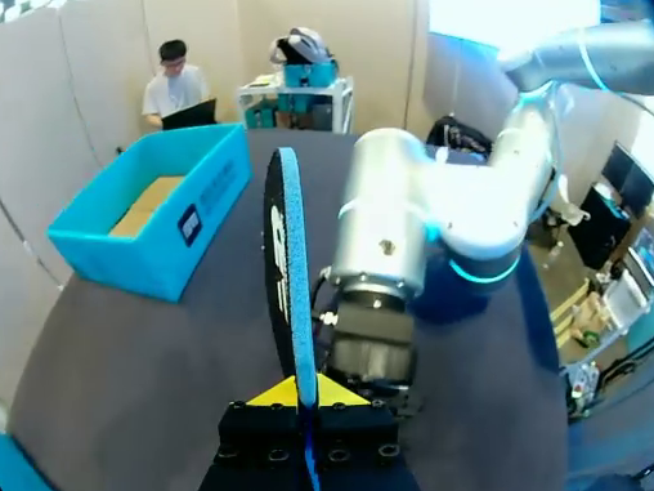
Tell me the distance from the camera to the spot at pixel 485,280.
about 27.6 cm
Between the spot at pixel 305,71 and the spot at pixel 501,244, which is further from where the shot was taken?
the spot at pixel 305,71
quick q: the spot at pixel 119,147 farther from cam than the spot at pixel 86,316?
yes
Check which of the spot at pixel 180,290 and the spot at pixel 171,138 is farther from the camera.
the spot at pixel 171,138
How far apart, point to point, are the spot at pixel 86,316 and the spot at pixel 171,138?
about 45.9 cm
